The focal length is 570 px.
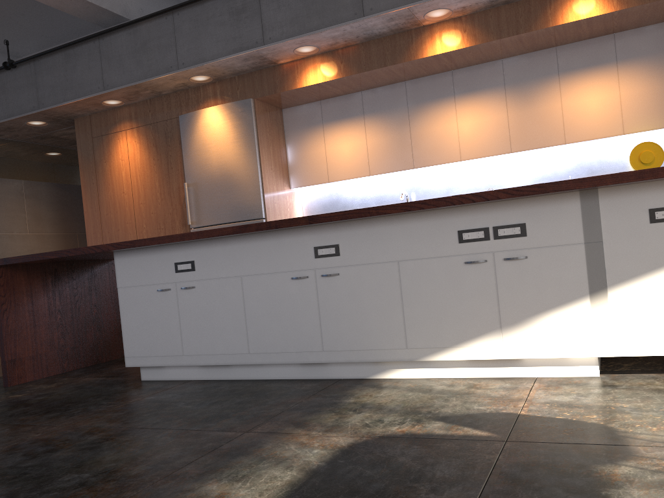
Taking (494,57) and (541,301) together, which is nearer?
(541,301)

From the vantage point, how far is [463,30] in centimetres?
503

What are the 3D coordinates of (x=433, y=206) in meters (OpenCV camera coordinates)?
(0.39, -0.28, 2.92)

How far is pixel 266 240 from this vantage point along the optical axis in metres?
3.47

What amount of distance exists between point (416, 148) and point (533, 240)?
3158mm

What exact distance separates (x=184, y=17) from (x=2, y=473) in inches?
184

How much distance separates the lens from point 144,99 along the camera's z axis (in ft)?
21.2

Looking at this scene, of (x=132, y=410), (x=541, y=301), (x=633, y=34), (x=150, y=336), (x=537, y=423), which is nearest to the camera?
(x=537, y=423)

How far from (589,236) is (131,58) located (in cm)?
507

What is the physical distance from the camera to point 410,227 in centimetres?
310

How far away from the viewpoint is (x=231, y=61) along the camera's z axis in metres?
5.56

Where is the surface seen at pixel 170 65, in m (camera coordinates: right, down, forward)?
(-1.85, -1.95, 5.72)

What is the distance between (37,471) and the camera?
7.32ft

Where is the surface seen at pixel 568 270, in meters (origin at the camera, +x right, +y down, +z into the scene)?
(1.03, 0.04, 2.79)

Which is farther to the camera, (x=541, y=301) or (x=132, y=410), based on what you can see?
(x=132, y=410)

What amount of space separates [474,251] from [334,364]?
1.07 meters

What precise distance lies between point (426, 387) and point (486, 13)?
11.5 ft

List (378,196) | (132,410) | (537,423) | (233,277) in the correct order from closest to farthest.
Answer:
1. (537,423)
2. (132,410)
3. (233,277)
4. (378,196)

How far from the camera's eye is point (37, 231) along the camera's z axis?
7.59m

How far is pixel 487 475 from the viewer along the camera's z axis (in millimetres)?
1747

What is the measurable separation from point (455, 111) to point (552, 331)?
335 cm

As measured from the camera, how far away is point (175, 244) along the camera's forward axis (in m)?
3.75

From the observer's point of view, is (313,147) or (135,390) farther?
(313,147)
